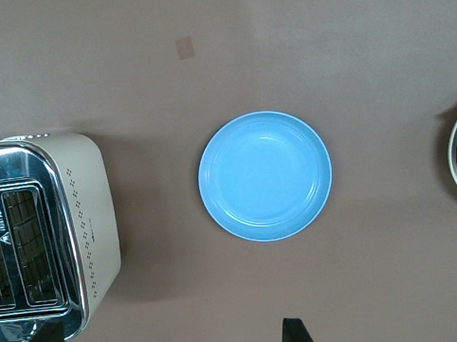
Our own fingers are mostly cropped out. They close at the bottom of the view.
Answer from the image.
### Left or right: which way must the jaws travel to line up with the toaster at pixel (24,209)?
left

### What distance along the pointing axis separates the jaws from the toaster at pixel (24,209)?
~27.1 cm

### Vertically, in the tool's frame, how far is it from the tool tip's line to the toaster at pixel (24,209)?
up by 1.2 cm

